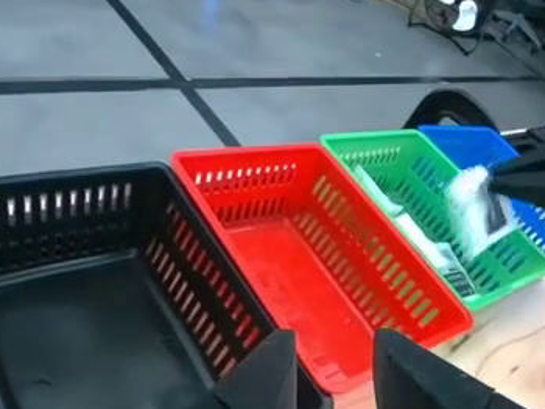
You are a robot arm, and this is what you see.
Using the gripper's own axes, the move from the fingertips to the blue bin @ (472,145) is 15.7 cm to the right, 0.3 cm up and 38.2 cm forward.
